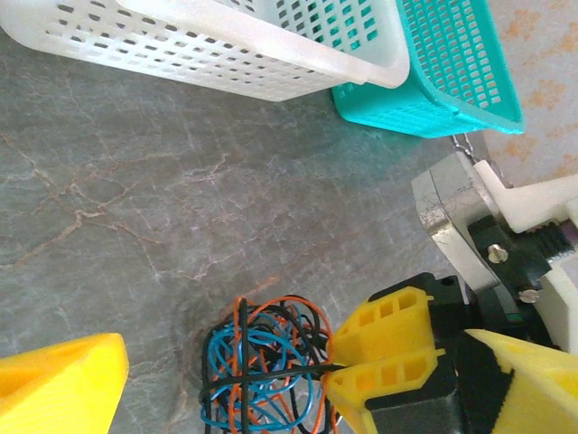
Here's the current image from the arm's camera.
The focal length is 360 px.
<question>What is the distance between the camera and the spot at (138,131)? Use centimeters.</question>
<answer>About 22.3 cm.</answer>
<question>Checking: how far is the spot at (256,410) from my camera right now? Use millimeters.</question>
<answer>About 204 mm.</answer>
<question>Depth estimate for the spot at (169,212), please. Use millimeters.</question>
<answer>About 223 mm.</answer>
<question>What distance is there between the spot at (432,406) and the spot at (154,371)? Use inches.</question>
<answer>About 5.6 in.</answer>
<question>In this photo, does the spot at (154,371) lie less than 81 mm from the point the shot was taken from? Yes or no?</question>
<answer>No.</answer>
